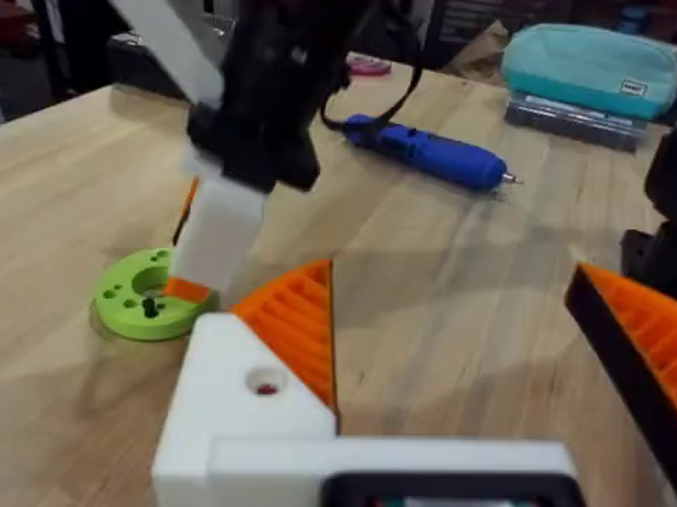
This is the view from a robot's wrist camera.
1. Guess how far the screwdriver located at [429, 148] is from the lens. Give it in mm.
Roughly 596 mm.
2. Guess how far the spot at [277, 193] is from the lens. Give it in mm.
Roughly 550 mm.
3. Guess how far the spot at [392, 200] is from the lens. Give it in mm.
Roughly 561 mm.
4. Guess how far the teal pouch located at [591, 64] is from the lens. Give it in mm.
Roughly 750 mm.
